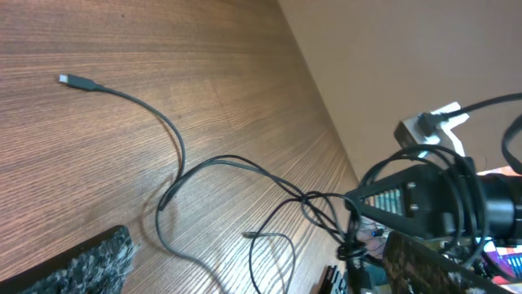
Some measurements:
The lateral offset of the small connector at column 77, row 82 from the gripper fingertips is 19 centimetres to the left.
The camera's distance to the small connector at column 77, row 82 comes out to 27 centimetres.
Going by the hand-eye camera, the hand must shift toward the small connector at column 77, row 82 up.
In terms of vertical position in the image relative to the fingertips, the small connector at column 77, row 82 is further up.
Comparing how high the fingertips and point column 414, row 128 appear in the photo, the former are lower.
